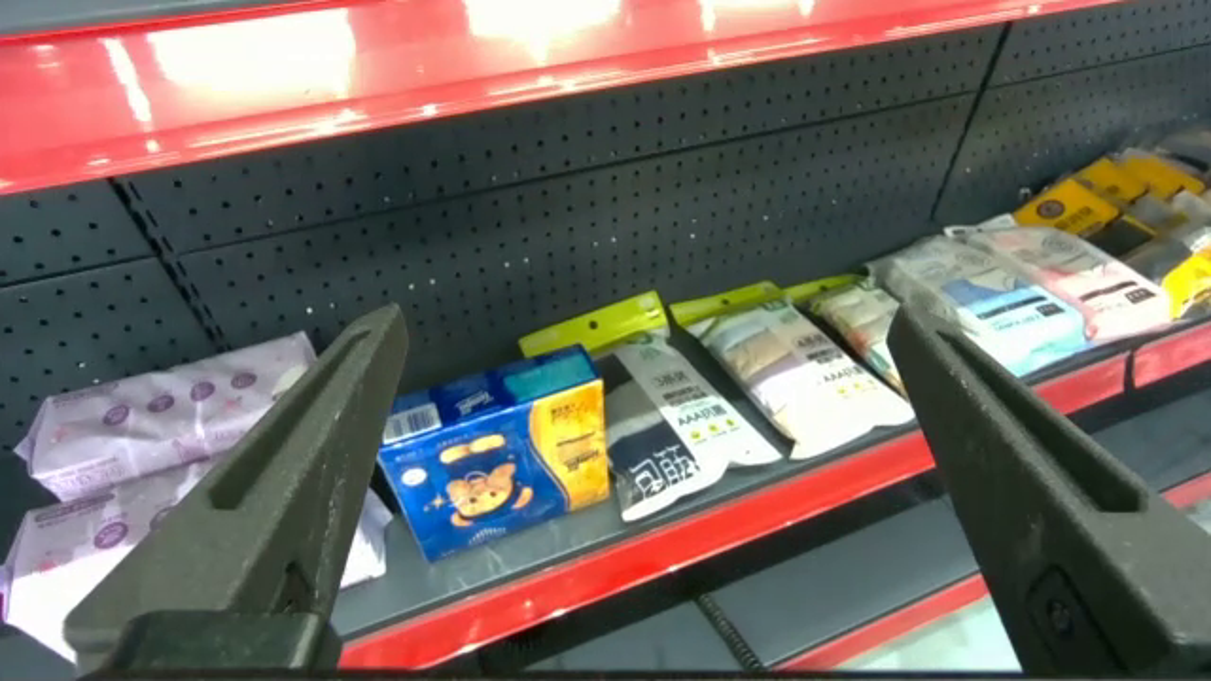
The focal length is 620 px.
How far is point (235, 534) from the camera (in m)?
0.074
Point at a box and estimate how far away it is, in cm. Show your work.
Position in the image: (494, 462)
Edge pixels: (393, 486), (603, 416)
Apparent size = sqrt((603 - 393)^2 + (486 - 416)^2) = 221 px
Actual size: about 15.5 cm
Depth = focal length * actual size / apparent size = 620 * 15.5 / 221 = 43.5 cm
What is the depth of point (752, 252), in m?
0.719
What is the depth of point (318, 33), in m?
0.192
